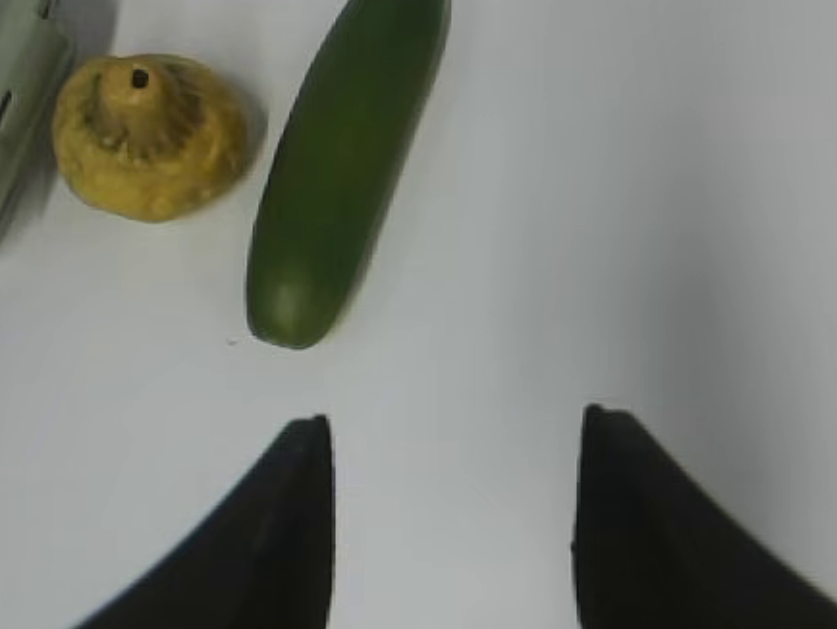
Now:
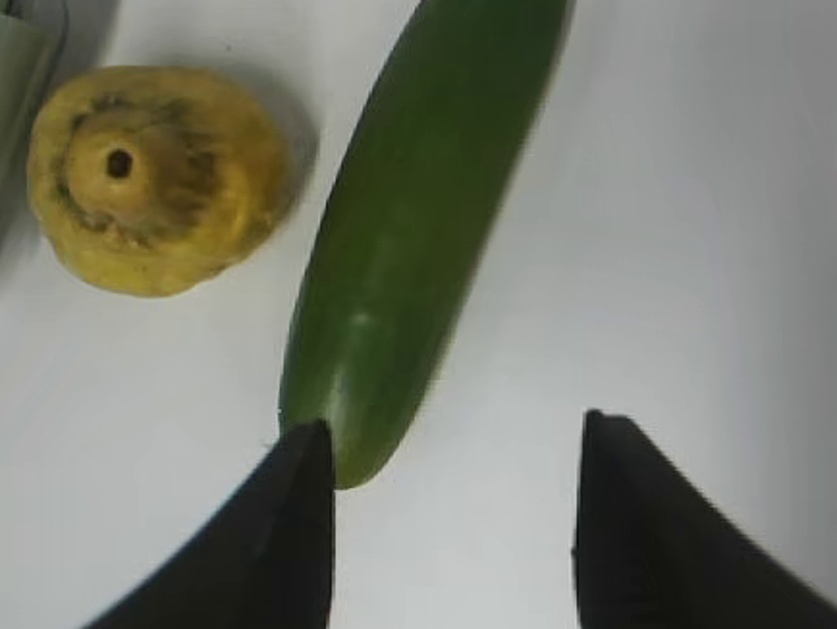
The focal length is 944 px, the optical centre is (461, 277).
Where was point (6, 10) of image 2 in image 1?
[44, 16]
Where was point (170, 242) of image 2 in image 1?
[166, 160]
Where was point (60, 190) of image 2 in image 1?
[86, 120]
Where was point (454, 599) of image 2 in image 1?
[379, 440]
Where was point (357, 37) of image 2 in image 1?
[295, 49]
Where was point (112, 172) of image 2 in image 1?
[135, 84]
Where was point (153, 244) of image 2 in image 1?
[153, 160]
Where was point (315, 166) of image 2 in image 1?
[263, 137]
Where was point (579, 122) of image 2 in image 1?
[456, 95]
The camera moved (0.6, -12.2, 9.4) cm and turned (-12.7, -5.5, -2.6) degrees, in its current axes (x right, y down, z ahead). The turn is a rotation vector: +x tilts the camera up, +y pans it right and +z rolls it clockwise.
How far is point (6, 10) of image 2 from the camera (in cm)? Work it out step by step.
In image 1: (44, 16)
Lens distortion: small
With the camera's turn undone = (44, 16) rotated by (12.7, 5.5, 2.6) degrees = (133, -231)
Shift in y = -231 − 10 = -241 px
Pixels from centre = -231 − 277 = -508 px
Depth = (focal length × move down − pixels from centre × move ahead) ÷ shift = (944 × (-12.2) − (-508) × 9.4) ÷ (-241) = (-11516.8 − (-4775.2)) ÷ (-241) = -6741.6 ÷ (-241) = 28.0 cm
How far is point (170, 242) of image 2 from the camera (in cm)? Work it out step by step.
In image 1: (166, 160)
Lens distortion: small
With the camera's turn undone = (166, 160) rotated by (12.7, 5.5, 2.6) degrees = (260, -68)
Shift in y = -68 − 242 = -310 px
Pixels from centre = -68 − 277 = -345 px
Depth = (focal length × move down − pixels from centre × move ahead) ÷ shift = (944 × (-12.2) − (-345) × 9.4) ÷ (-310) = (-11516.8 − (-3243)) ÷ (-310) = -8273.8 ÷ (-310) = 26.7 cm
